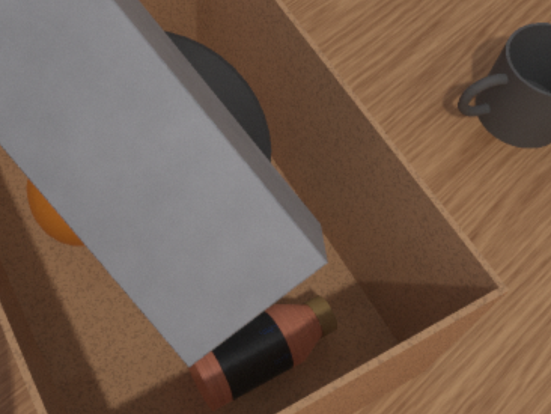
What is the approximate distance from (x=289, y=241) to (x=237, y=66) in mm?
323

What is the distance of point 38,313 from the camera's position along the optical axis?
0.54 metres

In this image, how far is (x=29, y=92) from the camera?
319 mm

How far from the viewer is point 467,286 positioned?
17.08 inches

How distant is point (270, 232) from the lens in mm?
327

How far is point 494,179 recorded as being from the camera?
2.130 feet

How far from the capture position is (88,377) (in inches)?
20.37

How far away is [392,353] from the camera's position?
0.38 m

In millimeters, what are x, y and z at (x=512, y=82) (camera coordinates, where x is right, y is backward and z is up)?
(207, -620, 109)

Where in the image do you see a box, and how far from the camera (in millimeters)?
(133,149), 322 millimeters

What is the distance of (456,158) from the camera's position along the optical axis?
2.155ft

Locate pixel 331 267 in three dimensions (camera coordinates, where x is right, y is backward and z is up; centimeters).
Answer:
(4.7, -58.5, -5.1)

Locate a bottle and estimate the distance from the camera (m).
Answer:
(262, 350), 0.495 m

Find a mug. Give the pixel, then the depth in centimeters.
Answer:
(547,70), 68.9 centimeters
